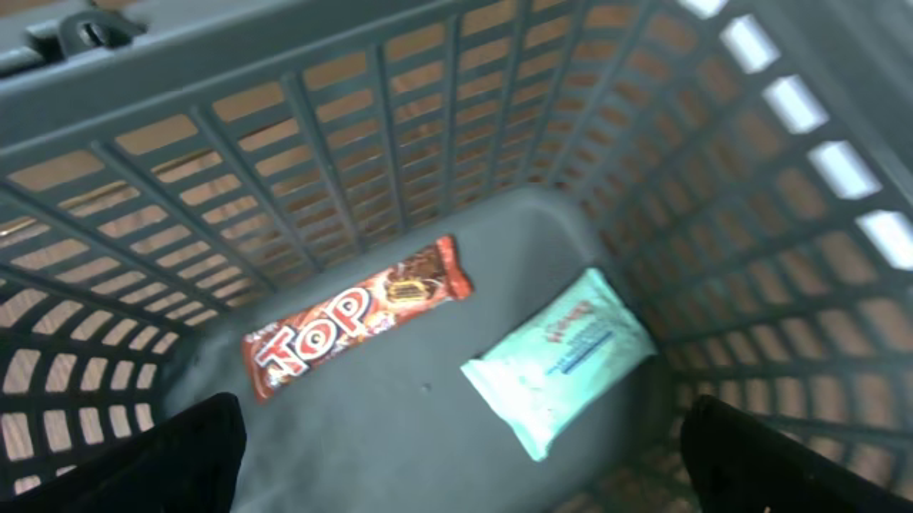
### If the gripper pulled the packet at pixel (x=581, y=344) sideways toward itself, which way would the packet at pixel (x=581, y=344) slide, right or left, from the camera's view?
Left

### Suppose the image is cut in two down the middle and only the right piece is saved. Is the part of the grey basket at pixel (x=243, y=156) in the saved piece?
No

